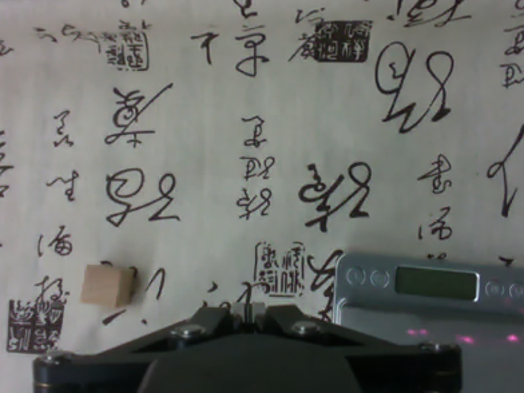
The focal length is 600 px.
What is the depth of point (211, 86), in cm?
33.6
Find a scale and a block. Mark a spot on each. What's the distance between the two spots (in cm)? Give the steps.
Scale: pixel (411, 301), depth: about 31.4 cm
Block: pixel (108, 281), depth: about 31.3 cm
Difference across the image: about 15.7 cm
Depth difference = 31.4 - 31.3 = 0.1 cm
Straight-line distance = sqrt(difference across the image^2 + depth difference^2) = sqrt(15.7^2 + 0.1^2) = 15.7 cm
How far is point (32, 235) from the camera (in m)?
0.33
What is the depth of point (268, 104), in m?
0.33
